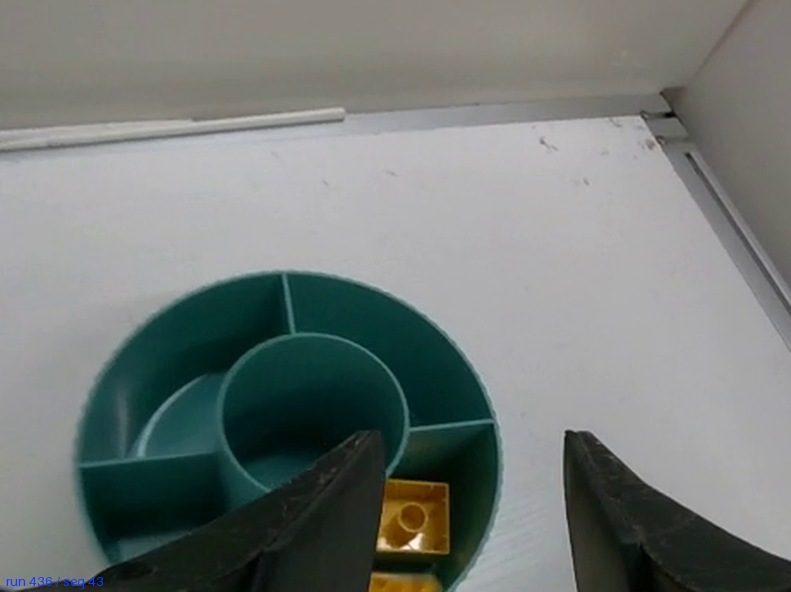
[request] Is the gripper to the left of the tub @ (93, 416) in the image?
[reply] no
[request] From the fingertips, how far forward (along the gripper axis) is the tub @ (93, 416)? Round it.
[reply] 2 inches
